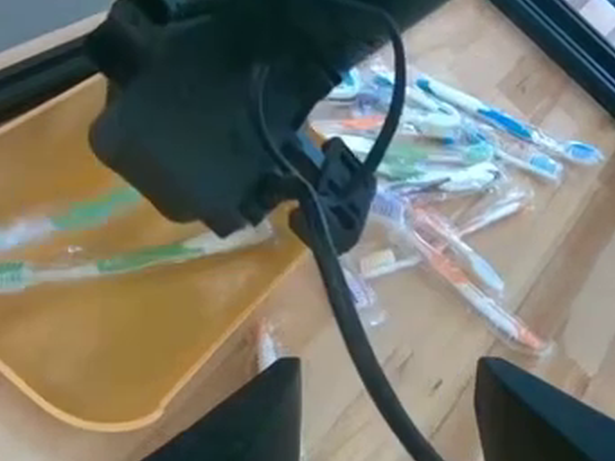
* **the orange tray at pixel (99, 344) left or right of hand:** left
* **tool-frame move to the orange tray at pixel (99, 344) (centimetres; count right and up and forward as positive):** -14.5, -9.0, 18.8
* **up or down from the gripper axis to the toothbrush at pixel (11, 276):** down
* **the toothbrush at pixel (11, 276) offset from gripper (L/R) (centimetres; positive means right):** -17.7
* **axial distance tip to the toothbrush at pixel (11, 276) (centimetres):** 17.3
